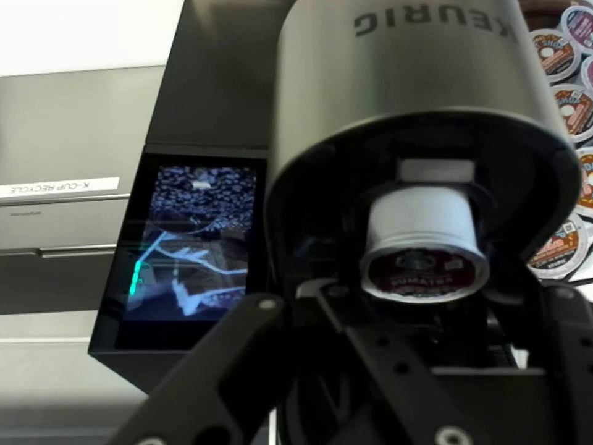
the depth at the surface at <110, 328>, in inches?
8.8

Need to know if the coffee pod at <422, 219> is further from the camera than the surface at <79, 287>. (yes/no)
no

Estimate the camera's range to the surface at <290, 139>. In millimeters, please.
157

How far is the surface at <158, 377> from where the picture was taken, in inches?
9.9

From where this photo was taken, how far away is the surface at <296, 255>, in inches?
7.9

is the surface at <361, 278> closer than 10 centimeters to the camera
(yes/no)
no

